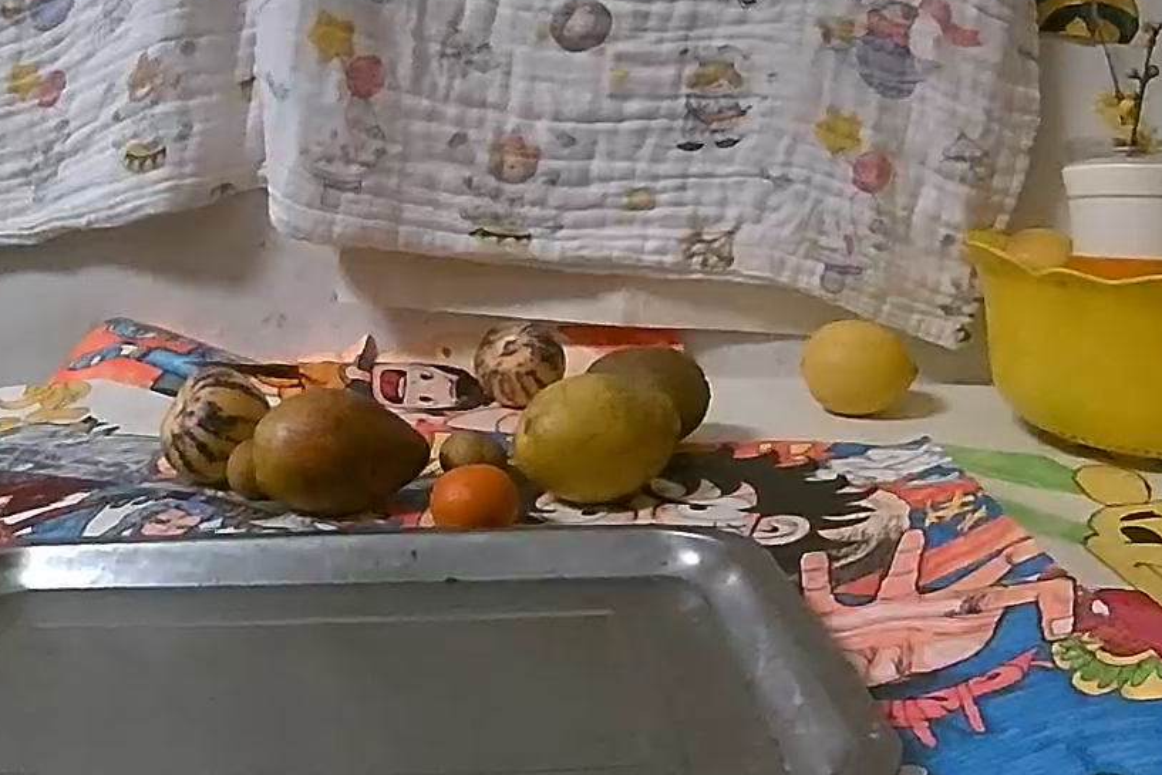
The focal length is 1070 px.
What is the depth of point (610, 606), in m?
0.350
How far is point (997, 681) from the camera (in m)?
0.260
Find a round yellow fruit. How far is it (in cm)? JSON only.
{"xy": [855, 361], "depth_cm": 56.6}
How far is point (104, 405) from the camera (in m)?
0.541
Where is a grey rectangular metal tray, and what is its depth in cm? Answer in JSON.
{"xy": [531, 688], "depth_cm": 29.7}
